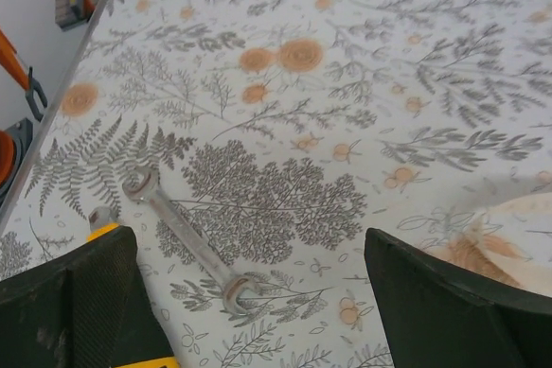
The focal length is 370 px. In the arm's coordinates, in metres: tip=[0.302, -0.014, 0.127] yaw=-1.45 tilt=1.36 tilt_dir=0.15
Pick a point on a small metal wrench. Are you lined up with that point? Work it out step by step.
Small metal wrench: at (186, 243)
Going straight down, the gripper lands at: (276, 295)
Offset right in the image ≈ -0.065 m
Offset up in the image ≈ 0.038 m
Image right, in the arm's axes = (cos(yaw), sin(yaw)) = (cos(-1.45), sin(-1.45)) = (0.121, -0.993)
Image up, in the arm's axes = (-sin(yaw), cos(yaw)) = (0.993, 0.121)
Move = offset right × image right + offset up × image up = -0.065 × (0.121, -0.993) + 0.038 × (0.993, 0.121) = (0.030, 0.069) m
New position = tip + move = (0.302, -0.014) + (0.030, 0.069) = (0.332, 0.055) m
Distance to move = √(0.030² + 0.069²) = 0.075 m
Lined up (within 0.02 m)? 0.075 ≥ 0.02, so no
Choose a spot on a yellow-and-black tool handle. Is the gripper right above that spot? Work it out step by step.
Yellow-and-black tool handle: at (140, 366)
Going straight down, the gripper lands at: (276, 295)
Offset right in the image ≈ -0.085 m
Offset up in the image ≈ -0.044 m
Image right, in the arm's axes = (cos(yaw), sin(yaw)) = (cos(-1.45), sin(-1.45)) = (0.121, -0.993)
Image up, in the arm's axes = (-sin(yaw), cos(yaw)) = (0.993, 0.121)
Move = offset right × image right + offset up × image up = -0.085 × (0.121, -0.993) + (-0.044) × (0.993, 0.121) = (-0.054, 0.079) m
New position = tip + move = (0.302, -0.014) + (-0.054, 0.079) = (0.248, 0.065) m
Distance to move = √((-0.054)² + 0.079²) = 0.096 m
Lined up (within 0.02 m)? 0.096 ≥ 0.02, so no
